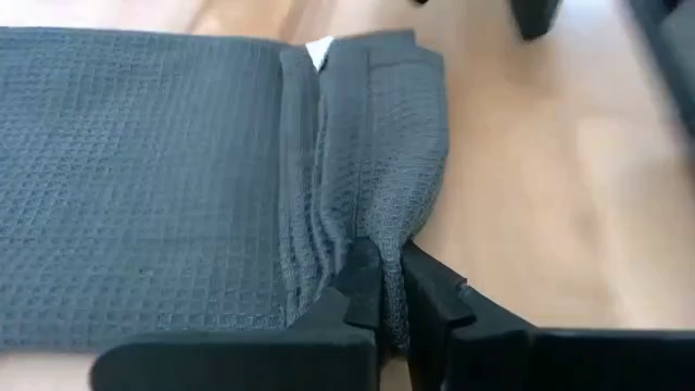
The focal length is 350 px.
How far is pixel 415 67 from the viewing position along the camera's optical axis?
14.0 cm

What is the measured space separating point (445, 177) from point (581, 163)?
0.193ft

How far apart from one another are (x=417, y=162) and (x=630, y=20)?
0.608 feet

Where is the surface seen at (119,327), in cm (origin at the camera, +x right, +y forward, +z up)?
(-6.8, 10.2, -3.8)

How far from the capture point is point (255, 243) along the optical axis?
116mm

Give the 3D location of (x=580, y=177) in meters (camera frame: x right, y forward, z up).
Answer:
(0.093, 0.140, 0.008)

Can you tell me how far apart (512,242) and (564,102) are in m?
0.083

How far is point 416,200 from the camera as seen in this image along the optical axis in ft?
0.360

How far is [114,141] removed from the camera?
0.441ft

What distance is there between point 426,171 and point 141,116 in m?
0.115

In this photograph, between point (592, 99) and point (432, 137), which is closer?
point (432, 137)

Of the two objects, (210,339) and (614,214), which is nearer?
(210,339)

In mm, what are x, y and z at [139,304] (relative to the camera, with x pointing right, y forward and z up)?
(-64, 106, -32)

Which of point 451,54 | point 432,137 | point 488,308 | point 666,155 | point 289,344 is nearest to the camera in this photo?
point 289,344

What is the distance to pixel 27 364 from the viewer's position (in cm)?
10.0

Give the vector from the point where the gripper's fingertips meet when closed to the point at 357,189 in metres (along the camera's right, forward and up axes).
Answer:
(-0.008, 0.005, 0.022)

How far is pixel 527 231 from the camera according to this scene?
0.417 ft

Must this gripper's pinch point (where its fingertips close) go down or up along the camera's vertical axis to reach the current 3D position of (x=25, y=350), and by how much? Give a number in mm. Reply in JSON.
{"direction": "down", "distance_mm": 25}

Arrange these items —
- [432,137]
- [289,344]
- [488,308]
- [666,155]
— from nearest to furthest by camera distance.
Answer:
[289,344] < [488,308] < [432,137] < [666,155]

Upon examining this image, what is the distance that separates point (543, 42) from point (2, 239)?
24.9cm

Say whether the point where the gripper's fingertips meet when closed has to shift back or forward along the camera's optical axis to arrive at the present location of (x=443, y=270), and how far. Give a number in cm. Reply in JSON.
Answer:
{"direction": "back", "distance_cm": 2.9}

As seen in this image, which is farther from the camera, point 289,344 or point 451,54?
point 451,54

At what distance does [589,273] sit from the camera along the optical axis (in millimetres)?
119

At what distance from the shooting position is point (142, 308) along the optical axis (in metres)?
0.104

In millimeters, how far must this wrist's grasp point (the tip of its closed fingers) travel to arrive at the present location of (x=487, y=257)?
39

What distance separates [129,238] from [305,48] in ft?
0.343

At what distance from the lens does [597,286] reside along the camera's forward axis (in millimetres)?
117
